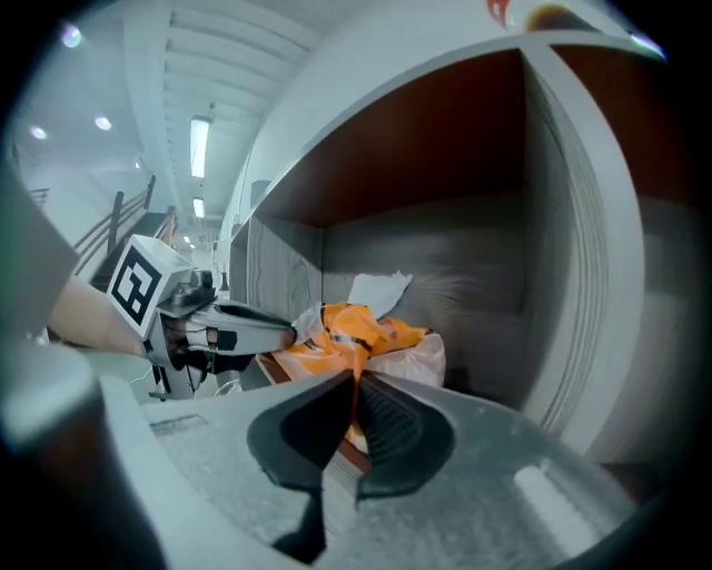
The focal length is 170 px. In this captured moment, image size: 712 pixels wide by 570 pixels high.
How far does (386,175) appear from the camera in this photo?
0.128 metres

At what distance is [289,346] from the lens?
16.6cm

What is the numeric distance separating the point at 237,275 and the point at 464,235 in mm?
556

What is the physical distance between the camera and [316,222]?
26.5 cm

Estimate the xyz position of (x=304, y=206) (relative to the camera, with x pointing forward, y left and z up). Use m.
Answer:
(0.199, 0.069, 0.102)

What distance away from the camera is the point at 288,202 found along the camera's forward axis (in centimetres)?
18.5

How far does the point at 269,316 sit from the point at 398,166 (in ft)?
0.654

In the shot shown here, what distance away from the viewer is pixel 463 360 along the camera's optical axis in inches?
5.72

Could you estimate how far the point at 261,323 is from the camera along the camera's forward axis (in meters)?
0.152

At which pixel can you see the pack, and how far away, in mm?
[362, 328], 116 mm

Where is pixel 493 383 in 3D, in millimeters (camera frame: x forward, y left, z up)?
(122, -132, -95)

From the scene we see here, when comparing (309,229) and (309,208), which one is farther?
(309,229)

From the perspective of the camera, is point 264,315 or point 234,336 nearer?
point 234,336

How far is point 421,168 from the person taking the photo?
112mm

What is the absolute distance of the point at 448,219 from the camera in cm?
15.4

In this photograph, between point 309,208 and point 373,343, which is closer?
point 373,343

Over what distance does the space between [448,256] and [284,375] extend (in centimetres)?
22.0

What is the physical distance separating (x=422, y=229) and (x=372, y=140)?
113 mm
